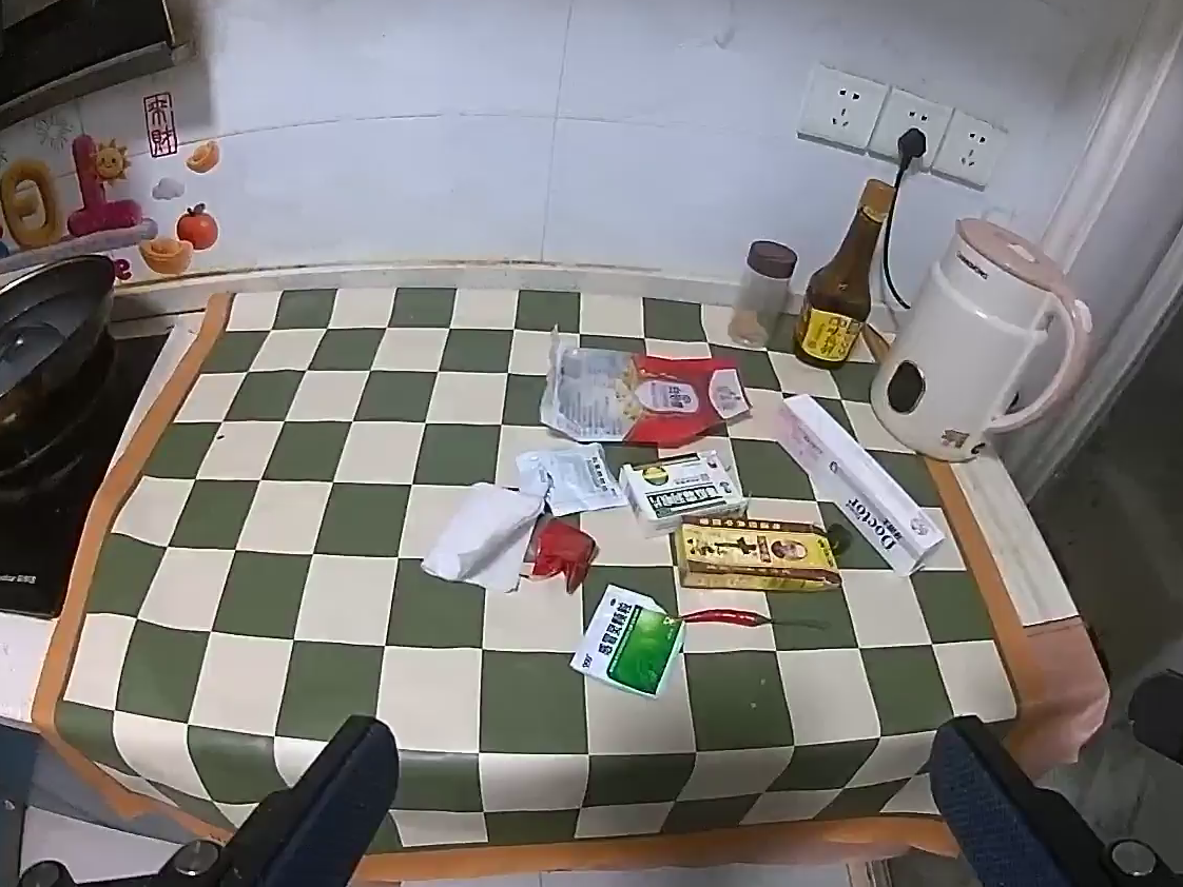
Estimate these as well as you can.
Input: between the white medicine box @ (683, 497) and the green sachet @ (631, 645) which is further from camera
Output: the white medicine box
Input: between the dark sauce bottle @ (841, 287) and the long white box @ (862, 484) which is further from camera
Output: the dark sauce bottle
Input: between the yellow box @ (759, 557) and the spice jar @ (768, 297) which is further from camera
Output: the spice jar
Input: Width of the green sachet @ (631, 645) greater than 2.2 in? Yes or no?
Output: yes
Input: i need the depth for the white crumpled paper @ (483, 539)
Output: about 501 mm
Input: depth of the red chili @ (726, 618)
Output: about 512 mm
